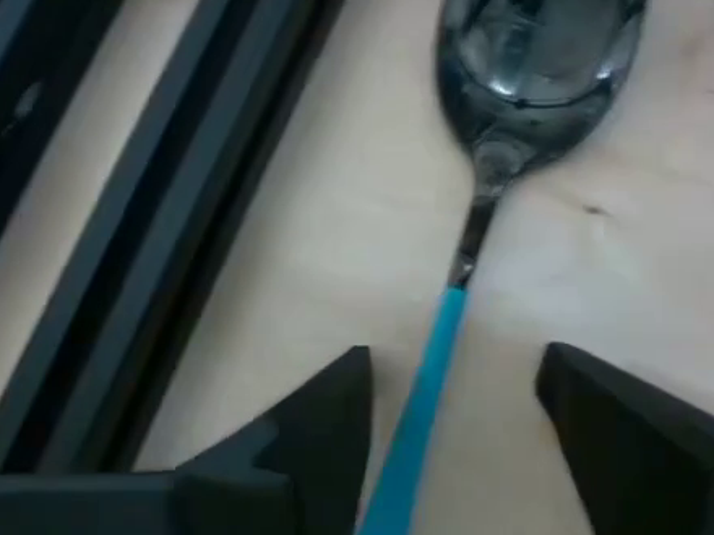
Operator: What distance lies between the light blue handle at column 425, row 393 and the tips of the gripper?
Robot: My estimate: 1.4cm.
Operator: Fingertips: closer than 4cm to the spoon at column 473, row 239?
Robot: yep
